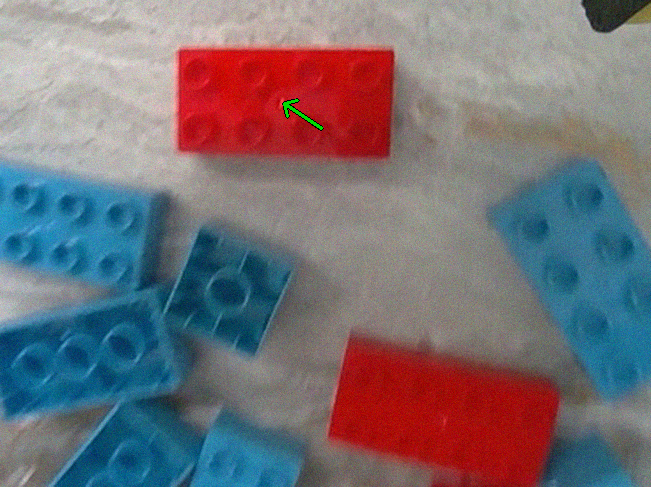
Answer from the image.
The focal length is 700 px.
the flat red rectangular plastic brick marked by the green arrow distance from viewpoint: 0.202m
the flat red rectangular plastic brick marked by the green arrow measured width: 0.031m
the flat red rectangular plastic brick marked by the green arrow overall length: 0.064m
